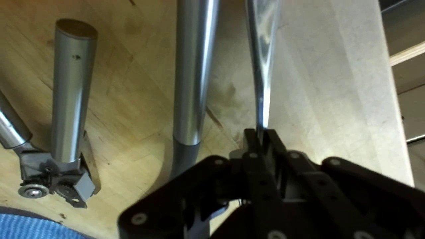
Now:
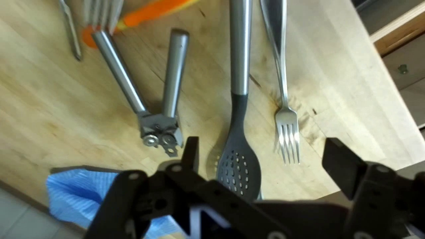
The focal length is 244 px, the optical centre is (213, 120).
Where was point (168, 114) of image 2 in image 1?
[62, 160]
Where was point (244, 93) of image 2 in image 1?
[194, 142]
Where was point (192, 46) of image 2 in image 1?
[112, 51]
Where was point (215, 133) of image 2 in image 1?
[149, 177]
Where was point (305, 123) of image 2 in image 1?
hidden
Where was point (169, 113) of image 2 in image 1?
[65, 159]
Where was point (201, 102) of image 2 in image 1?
[128, 136]
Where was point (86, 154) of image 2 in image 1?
out of view
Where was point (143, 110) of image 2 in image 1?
[22, 144]
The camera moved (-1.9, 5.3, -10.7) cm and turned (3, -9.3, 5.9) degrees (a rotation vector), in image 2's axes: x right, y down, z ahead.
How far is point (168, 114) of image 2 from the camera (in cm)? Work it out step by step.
In image 1: (62, 160)
Lens distortion: small
Corrected for the turn = (62, 160) rotated by (-3, 9.3, -5.9) degrees = (116, 182)
Shift in y = 182 - 114 = 68 px
Pixels from centre = 182 - 120 = 62 px
Depth = (focal length * move down - pixels from centre * move ahead) / shift = (244 * 5.3 - 62 * (-10.7)) / 68 = (1293.2 - (-663.4)) / 68 = 1956.6 / 68 = 28.8 cm
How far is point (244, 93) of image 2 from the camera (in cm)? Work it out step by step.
In image 1: (194, 142)
Lens distortion: small
Corrected for the turn = (194, 142) rotated by (-3, 9.3, -5.9) degrees = (237, 155)
Shift in y = 155 - 93 = 62 px
Pixels from centre = 155 - 120 = 35 px
Depth = (focal length * move down - pixels from centre * move ahead) / shift = (244 * 5.3 - 35 * (-10.7)) / 62 = (1293.2 - (-374.5)) / 62 = 1667.7 / 62 = 26.9 cm
